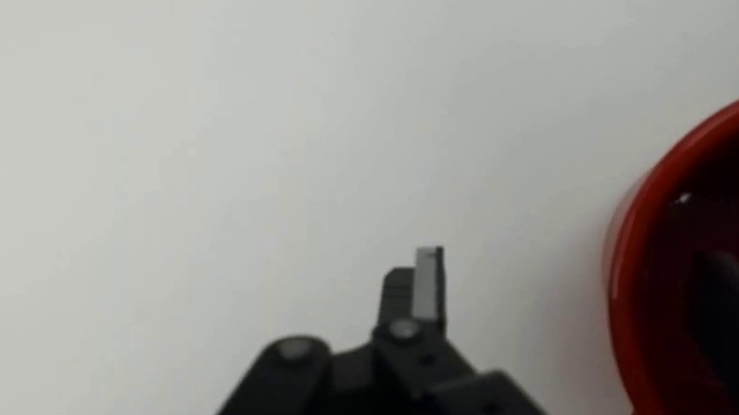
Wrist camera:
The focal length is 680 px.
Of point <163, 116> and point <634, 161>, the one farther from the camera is point <163, 116>.
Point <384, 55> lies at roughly 23.4 centimetres from the camera.
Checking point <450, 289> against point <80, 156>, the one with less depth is point <450, 289>.
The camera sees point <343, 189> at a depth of 23.8 centimetres.
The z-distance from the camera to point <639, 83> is 21.2 centimetres.
